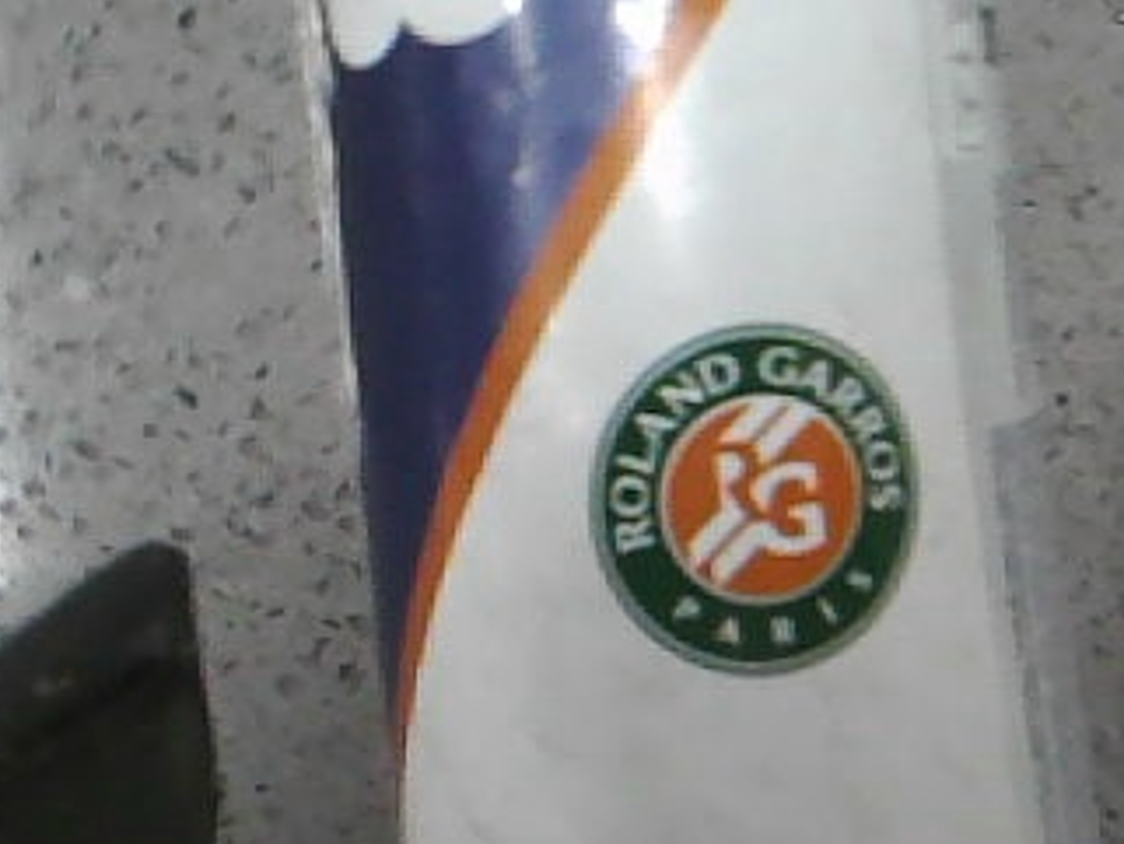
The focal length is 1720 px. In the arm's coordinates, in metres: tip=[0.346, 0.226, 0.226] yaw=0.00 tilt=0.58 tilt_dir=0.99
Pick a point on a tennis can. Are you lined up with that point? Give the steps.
Tennis can: pixel (744, 782)
Going straight down, the gripper lands at: (682, 598)
Gap right in the image: about 0.005 m
Gap up in the image: about -0.016 m
Image right, in the arm's axes = (cos(yaw), sin(yaw)) = (cos(0.00), sin(0.00)) = (1.000, 0.000)
Image up, in the arm's axes = (-sin(yaw), cos(yaw)) = (0.000, 1.000)
Move = gap right * image right + gap up * image up = 0.005 * (1.000, 0.000) + (-0.016) * (0.000, 1.000) = (0.005, -0.016) m
Goal = tip + move = (0.346, 0.226) + (0.005, -0.016) = (0.351, 0.210) m
Length of the move = sqrt(0.005^2 + (-0.016)^2) = 0.017 m
Lined up (within 0.02 m)? 0.017 < 0.02, so yes
